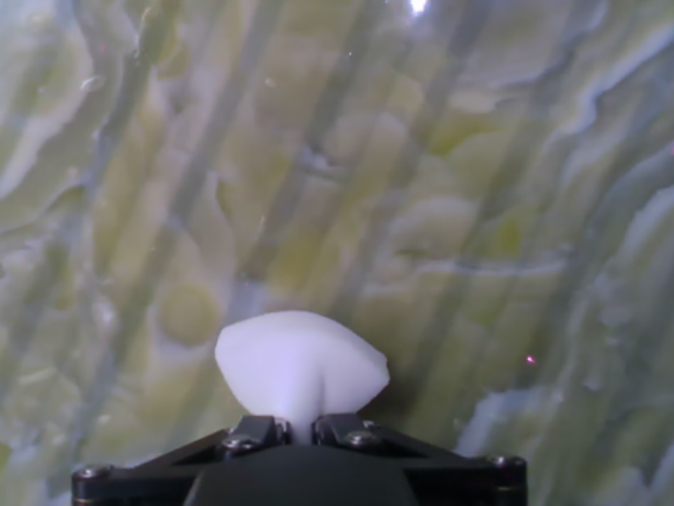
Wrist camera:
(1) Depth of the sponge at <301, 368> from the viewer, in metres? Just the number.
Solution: 0.185
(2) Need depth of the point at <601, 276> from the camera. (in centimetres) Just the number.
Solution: 26.6
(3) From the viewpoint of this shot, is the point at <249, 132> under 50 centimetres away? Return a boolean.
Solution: True
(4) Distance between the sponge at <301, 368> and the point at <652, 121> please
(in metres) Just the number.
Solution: 0.183
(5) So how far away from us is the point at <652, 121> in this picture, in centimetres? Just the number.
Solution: 26.5
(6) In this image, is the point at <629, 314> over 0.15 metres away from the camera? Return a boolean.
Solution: True
